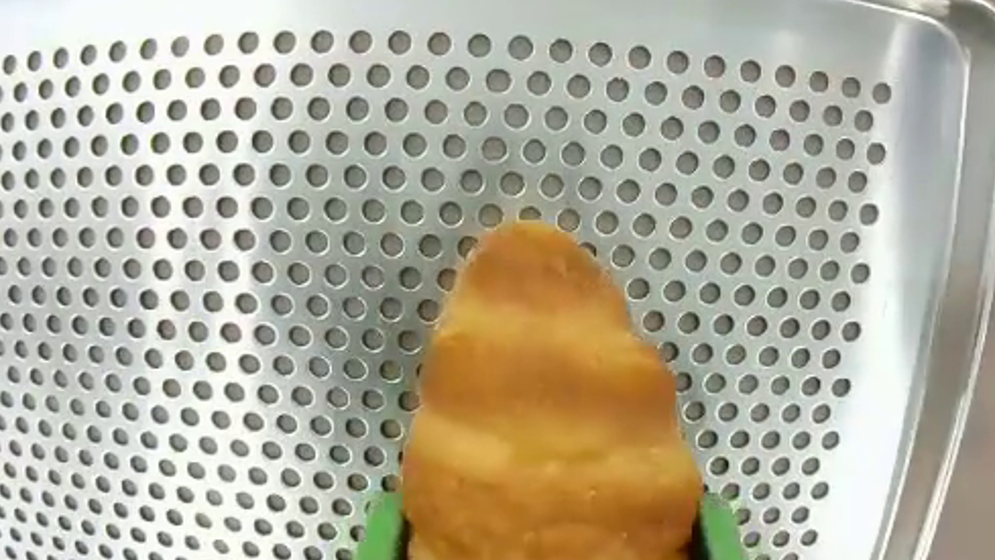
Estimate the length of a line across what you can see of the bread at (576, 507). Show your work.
Actual span: about 5.2 cm
Opposite edges: (405, 507), (696, 507)
Span in pixels = 696 - 405 = 291 px
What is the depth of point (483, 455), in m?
0.12
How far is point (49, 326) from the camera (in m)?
0.15
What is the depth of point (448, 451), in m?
0.12
